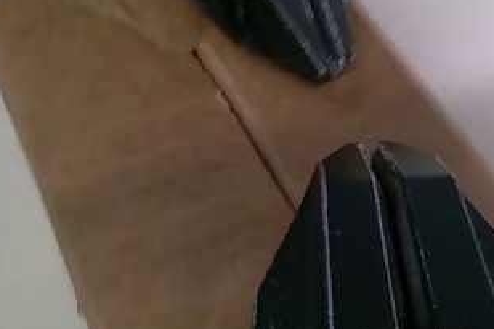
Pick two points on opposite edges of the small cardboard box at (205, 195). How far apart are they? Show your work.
Actual size ≈ 7.0 cm
Edges: (64, 257), (431, 99)
Size in the image = √((431 − 64)² + (257 − 99)²) = 400 px
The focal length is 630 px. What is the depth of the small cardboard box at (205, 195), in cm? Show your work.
Distance from the camera = focal length × actual size / size in the image = 630 × 7.0 / 400 = 11.0 cm
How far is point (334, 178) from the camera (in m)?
0.088
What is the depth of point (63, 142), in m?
0.111
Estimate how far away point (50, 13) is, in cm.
12.5
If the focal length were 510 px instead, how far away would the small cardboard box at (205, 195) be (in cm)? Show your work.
Distance from the camera = focal length × actual size / size in the image = 510 × 7.0 / 400 = 8.9 cm
